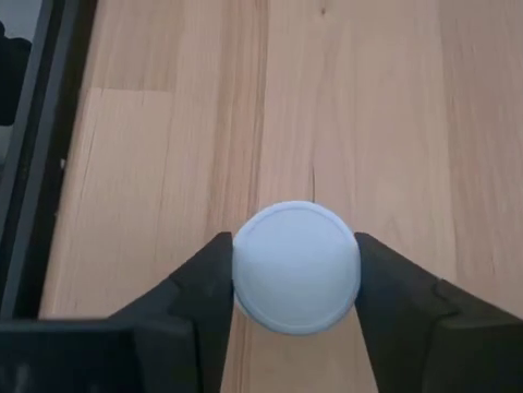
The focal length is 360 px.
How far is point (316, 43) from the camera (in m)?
0.193
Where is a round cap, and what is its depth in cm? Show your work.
Location: (295, 260)
Endpoints: (296, 202), (296, 334)
Apparent span = 334 - 202 = 132 px
True span ~ 3.4 cm
Distance from the camera = focal length * true span / apparent span = 360 * 3.4 / 132 = 9.3 cm
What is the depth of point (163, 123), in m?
0.181
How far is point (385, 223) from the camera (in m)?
0.168
